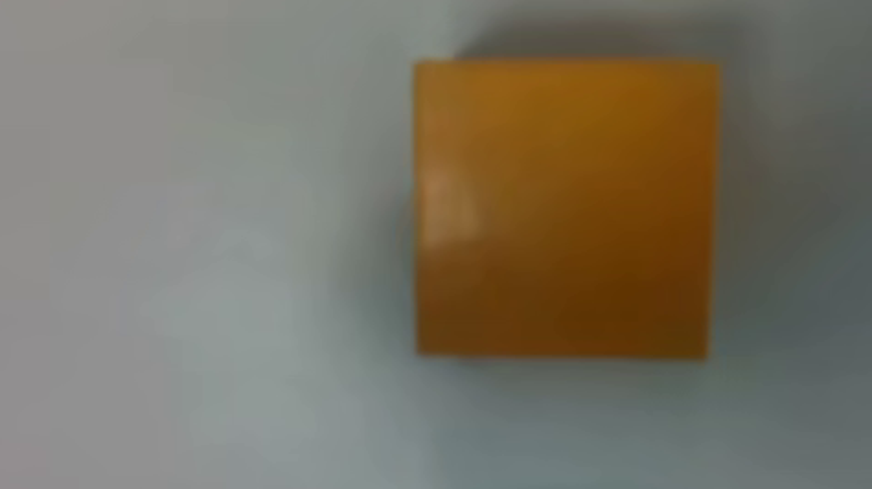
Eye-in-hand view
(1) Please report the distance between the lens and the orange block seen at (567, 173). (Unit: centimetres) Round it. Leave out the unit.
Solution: 16
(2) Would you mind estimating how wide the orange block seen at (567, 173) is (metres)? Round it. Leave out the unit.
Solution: 0.04
